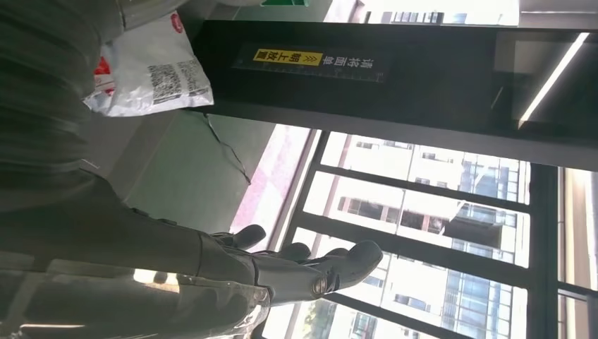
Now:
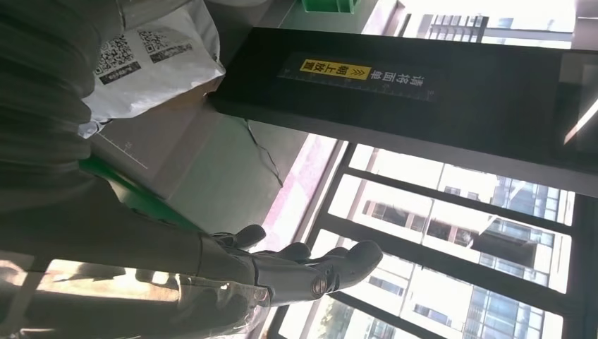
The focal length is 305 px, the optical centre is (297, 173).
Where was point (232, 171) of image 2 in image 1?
[195, 170]
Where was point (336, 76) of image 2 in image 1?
[289, 64]
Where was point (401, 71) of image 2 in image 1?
[352, 55]
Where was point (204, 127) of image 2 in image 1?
[159, 124]
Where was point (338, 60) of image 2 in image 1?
[290, 48]
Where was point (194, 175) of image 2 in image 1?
[155, 175]
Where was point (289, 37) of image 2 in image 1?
[242, 28]
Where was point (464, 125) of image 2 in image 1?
[412, 103]
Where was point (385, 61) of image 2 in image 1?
[336, 46]
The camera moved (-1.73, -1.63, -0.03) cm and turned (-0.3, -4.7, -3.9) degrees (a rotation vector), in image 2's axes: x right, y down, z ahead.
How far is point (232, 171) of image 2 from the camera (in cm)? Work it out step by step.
In image 1: (195, 170)
Lens distortion: small
Without the rotation = (195, 170) rotated by (0.3, 4.7, 3.9) degrees = (223, 163)
Shift in x = 223 - 232 = -9 px, too small to triangulate
Depth by eye ~ 57.1 cm
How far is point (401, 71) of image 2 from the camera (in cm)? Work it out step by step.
In image 1: (352, 55)
Lens distortion: small
Without the rotation = (352, 55) rotated by (0.3, 4.7, 3.9) degrees = (387, 56)
Shift in y = 56 - 71 = -15 px
Pixels from centre = 56 - 173 = -117 px
Depth = (focal length * move down - pixels from centre * move ahead) / shift = (305 * (-1.63) - (-117) * (-0.03)) / (-15) = (-497.15 - 3.51) / (-15) = -500.66 / (-15) = 33.4 cm
